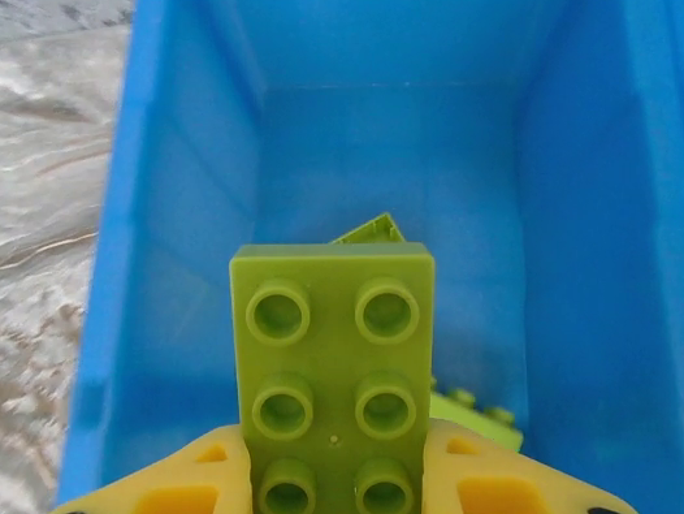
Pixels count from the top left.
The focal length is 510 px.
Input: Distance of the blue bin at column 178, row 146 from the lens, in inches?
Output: 6.4 inches
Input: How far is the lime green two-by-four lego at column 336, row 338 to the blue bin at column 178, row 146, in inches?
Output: 4.3 inches
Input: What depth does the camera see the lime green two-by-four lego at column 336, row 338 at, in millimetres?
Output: 77 millimetres
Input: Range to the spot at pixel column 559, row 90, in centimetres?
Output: 19.2 centimetres
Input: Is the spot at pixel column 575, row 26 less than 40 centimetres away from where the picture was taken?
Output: yes
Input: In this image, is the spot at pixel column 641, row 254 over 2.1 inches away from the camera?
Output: yes
